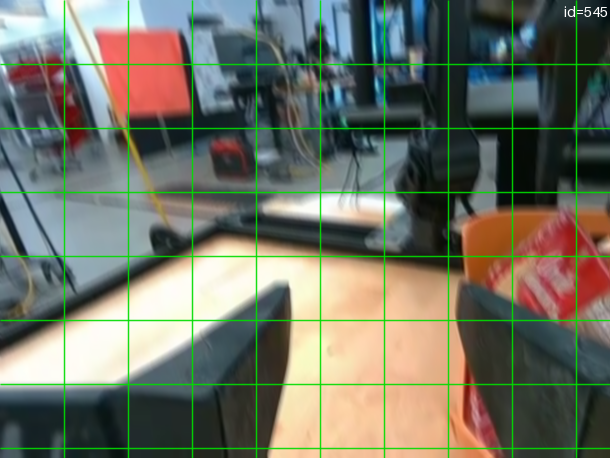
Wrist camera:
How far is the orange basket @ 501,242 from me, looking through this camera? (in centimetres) 33.5
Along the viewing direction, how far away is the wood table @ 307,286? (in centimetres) 51.8
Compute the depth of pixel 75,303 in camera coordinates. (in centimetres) 54.3
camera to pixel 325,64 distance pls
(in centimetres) 504.2
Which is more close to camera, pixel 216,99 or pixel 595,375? pixel 595,375
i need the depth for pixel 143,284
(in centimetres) 59.0
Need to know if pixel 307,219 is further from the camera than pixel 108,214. no
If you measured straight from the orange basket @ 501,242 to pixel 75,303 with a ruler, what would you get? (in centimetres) 50.8
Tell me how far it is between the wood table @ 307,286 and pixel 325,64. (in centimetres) 498.8
